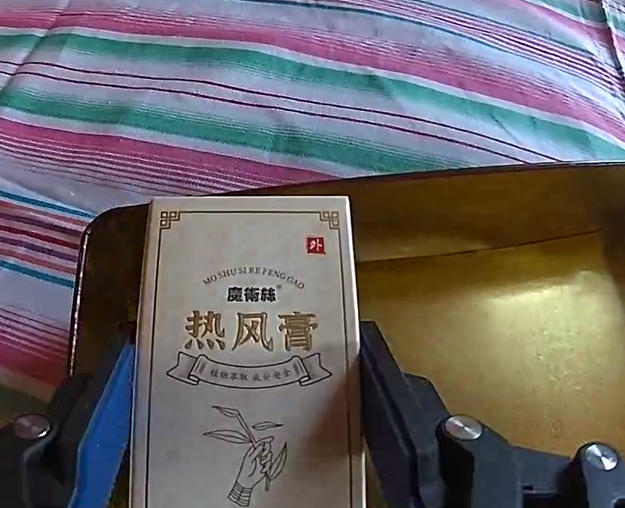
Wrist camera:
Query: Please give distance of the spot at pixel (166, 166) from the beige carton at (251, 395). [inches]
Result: 5.0 inches
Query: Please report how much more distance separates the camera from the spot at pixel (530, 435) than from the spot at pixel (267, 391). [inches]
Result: My estimate is 2.4 inches.
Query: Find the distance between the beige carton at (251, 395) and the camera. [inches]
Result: 4.1 inches, roughly.
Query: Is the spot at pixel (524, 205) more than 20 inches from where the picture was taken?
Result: nope
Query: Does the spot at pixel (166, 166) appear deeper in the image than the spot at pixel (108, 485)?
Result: yep
